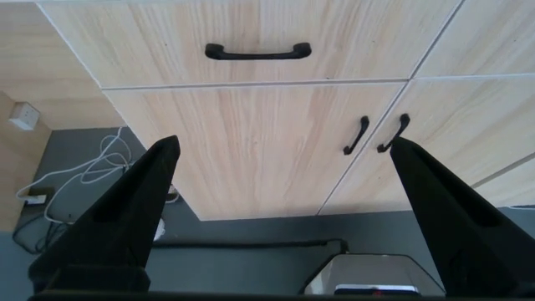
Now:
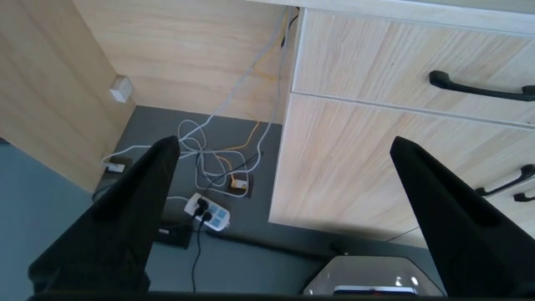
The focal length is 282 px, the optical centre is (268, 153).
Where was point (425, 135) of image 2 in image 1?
[255, 107]
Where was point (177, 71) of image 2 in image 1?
[78, 89]
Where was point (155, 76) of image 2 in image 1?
[58, 98]
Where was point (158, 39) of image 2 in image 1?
[42, 60]
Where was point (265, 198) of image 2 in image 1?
hidden
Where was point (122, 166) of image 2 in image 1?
[43, 197]
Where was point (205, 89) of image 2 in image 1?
hidden
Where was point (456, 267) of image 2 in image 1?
on the gripper
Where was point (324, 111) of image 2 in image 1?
[148, 102]
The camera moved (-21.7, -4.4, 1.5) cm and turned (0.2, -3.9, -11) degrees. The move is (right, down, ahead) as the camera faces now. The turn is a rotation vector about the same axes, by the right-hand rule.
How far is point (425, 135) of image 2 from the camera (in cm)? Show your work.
Match in image 1: (255, 107)
Lens distortion: small
Without the rotation = (255, 107) rotated by (-0.2, 3.9, 11) degrees = (283, 108)
Parallax in x = 283 - 425 = -142 px
Pixels from centre = 283 - 268 = 15 px
Depth = (focal length · move right - pixels from centre · move ahead) / parallax = (282 · (-21.7) - 15 · 1.5) / (-142) = (-6119.4 - 22.5) / (-142) = -6141.9 / (-142) = 43.3 cm
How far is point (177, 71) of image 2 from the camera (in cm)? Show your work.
Match in image 1: (78, 89)
Lens distortion: small
Without the rotation = (78, 89) rotated by (-0.2, 3.9, 11) degrees = (119, 61)
Parallax in x = 119 - 177 = -58 px
Pixels from centre = 119 - 268 = -149 px
Depth = (focal length · move right - pixels from centre · move ahead) / parallax = (282 · (-21.7) - (-149) · 1.5) / (-58) = (-6119.4 - (-223.5)) / (-58) = -5895.9 / (-58) = 101.7 cm
